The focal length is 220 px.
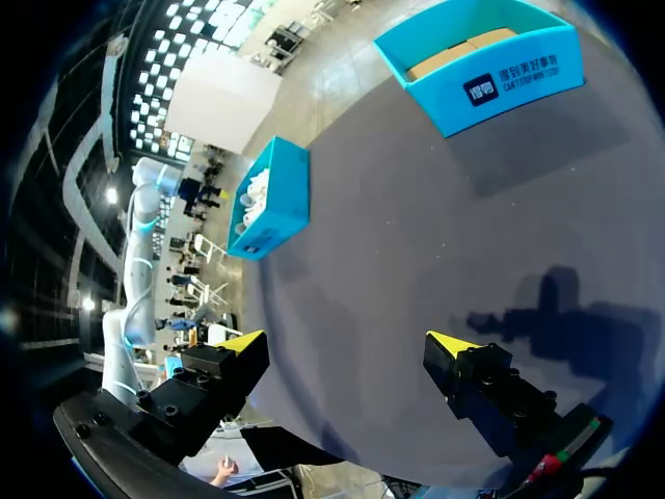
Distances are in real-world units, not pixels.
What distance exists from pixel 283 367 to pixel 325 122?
103.10 inches

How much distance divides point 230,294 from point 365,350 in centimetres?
405.2

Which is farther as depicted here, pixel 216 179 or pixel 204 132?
pixel 216 179

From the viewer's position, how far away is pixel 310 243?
1.927 feet

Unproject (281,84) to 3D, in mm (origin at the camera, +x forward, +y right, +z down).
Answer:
(4741, -1933, -4991)

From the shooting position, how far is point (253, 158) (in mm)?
4350

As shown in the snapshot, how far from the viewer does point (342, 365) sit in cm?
42.9

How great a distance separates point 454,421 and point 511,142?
0.455 m

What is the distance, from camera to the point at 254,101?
4.194 meters

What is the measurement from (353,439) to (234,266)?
13.017 feet

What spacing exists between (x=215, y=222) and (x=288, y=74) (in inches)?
194.77

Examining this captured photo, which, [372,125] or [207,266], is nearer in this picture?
[372,125]

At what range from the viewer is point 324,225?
0.554m

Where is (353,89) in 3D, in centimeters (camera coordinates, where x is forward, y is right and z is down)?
(207.0, 7.9, -197.9)

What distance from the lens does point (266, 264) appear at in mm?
774

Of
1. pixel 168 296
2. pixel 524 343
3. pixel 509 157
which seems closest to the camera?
pixel 524 343

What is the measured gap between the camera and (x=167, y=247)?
18.657 feet

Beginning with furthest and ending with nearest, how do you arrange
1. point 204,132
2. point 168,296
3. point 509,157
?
point 168,296 → point 204,132 → point 509,157

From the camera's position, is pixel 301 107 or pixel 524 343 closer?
pixel 524 343

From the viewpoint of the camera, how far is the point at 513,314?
225mm

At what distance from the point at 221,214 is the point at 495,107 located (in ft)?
19.996

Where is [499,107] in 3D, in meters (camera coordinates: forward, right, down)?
(0.242, 0.262, -0.255)

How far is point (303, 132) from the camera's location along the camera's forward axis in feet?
8.795
